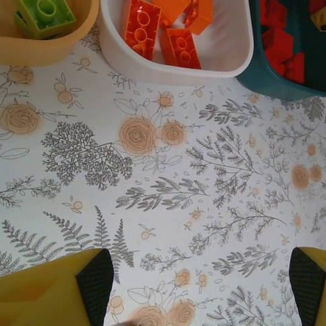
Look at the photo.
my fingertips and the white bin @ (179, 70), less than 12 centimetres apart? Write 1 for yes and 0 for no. 0
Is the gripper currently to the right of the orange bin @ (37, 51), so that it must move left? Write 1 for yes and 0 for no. 1
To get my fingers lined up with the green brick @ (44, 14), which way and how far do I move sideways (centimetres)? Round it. Left: 12 centimetres.
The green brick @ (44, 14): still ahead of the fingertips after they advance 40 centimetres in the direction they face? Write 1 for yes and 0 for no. 0
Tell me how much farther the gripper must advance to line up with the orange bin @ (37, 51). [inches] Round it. 6 inches.
